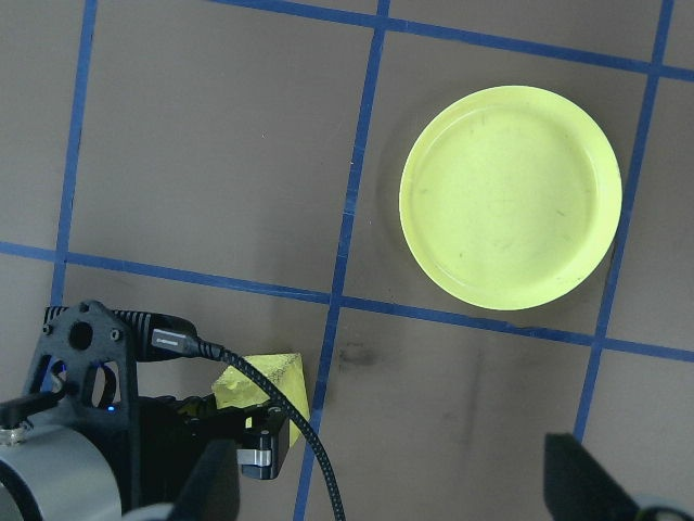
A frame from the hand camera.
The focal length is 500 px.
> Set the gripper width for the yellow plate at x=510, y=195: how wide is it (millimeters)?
185 millimeters.
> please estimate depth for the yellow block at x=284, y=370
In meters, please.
0.400 meters.
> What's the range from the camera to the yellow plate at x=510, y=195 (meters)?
0.426 meters.
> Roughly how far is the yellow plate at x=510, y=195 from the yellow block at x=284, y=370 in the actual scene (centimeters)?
23.7 centimeters.
